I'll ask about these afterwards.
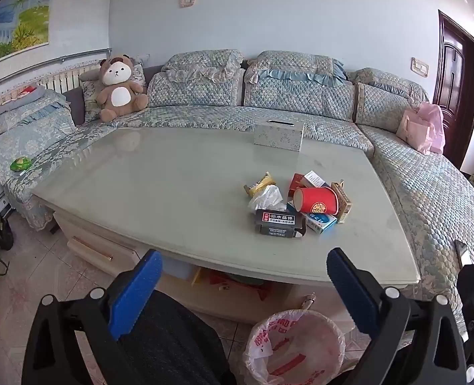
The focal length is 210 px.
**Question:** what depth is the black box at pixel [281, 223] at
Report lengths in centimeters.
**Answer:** 41.6 cm

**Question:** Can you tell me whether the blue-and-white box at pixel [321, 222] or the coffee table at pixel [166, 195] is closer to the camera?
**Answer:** the blue-and-white box

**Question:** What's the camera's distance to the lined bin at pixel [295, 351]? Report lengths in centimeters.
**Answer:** 54.1 cm

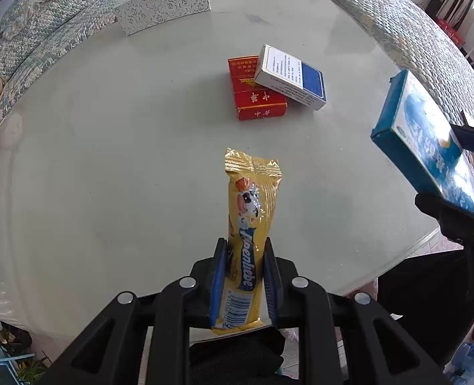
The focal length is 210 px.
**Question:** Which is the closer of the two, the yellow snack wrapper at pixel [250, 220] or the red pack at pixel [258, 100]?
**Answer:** the yellow snack wrapper

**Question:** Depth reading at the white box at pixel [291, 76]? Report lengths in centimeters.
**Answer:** 19.5 cm

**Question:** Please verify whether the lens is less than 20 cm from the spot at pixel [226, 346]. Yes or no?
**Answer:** no

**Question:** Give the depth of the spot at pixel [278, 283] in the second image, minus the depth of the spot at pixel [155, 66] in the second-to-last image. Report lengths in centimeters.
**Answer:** -177.4 cm

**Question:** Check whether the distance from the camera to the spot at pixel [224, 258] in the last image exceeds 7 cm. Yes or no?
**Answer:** yes

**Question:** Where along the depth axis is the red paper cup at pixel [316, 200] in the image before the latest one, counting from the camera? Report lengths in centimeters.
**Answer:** 41.6 cm

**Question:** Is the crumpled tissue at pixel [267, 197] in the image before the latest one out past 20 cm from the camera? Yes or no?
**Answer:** yes

